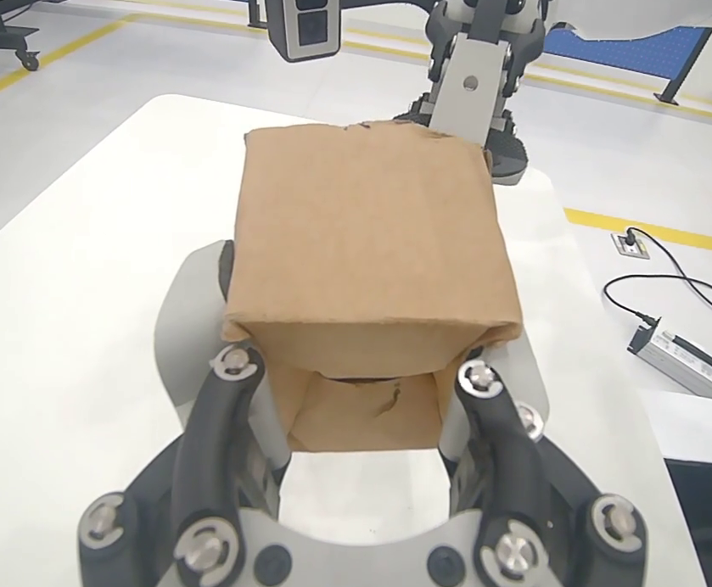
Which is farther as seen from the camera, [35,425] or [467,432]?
[35,425]

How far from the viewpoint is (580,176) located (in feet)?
6.156

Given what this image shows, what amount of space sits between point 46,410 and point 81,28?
10.248 ft

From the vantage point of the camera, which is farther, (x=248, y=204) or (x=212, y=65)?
(x=212, y=65)

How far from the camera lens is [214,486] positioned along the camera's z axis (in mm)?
70

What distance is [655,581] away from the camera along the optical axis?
0.245 m

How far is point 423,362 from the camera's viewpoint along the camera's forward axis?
108 millimetres

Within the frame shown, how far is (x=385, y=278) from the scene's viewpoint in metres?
0.097

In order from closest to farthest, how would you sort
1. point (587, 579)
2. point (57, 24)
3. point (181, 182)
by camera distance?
point (587, 579), point (181, 182), point (57, 24)

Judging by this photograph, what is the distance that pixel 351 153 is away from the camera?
0.402 ft

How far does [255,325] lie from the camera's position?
0.093 m

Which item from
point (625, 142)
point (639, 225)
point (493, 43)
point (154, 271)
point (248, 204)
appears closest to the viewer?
point (248, 204)

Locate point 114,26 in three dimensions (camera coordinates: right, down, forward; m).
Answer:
(-1.541, -1.701, 2.472)

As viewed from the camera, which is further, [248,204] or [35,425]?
[35,425]

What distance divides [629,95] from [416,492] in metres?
3.441

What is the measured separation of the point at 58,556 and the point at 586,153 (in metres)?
2.450

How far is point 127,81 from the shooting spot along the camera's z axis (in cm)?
196.3

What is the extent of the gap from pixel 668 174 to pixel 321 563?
2580 millimetres

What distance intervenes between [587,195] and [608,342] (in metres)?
1.666

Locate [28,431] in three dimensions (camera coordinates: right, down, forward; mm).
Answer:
(-209, 88, 255)

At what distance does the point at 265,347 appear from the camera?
0.102 meters

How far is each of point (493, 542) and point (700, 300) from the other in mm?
1773

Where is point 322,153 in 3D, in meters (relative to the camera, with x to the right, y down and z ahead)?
(-0.010, -0.042, 0.122)
